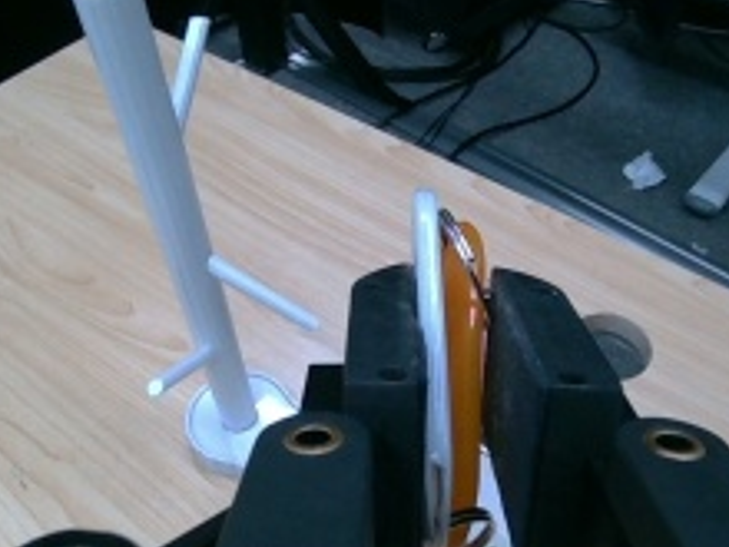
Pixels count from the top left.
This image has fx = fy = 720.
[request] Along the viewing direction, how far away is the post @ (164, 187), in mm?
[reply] 263mm
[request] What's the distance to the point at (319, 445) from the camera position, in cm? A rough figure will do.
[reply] 7cm
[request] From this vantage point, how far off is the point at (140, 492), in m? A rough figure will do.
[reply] 0.38m
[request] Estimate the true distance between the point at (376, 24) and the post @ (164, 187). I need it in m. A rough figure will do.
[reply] 1.70m
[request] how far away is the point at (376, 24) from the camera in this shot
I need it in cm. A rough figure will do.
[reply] 185cm
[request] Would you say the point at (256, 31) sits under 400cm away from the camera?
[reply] yes
